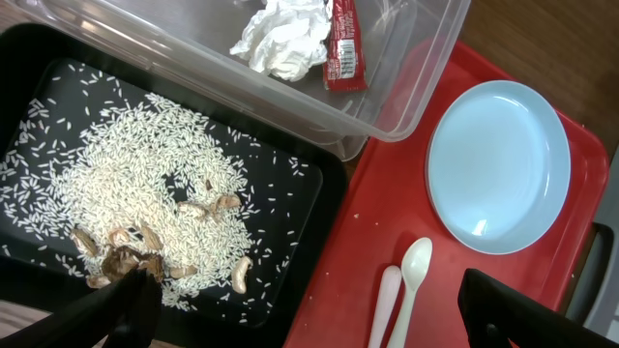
Which way should you move, and how far in each direction, so you point directly at the red-and-white wrapper located at (344, 66)?
1.2 in right / 1.4 in up
How far off is the white tissue located at (280, 44) from the fingertips in each gripper direction?
0.9 in left / 2.2 in up / 8.3 in forward
gap between jaw tips and the plate located at (499, 168)?
about 13.4 in
What's the approach-axis offset to the red-and-white wrapper located at (344, 66) from the fingertips?
about 8.8 in
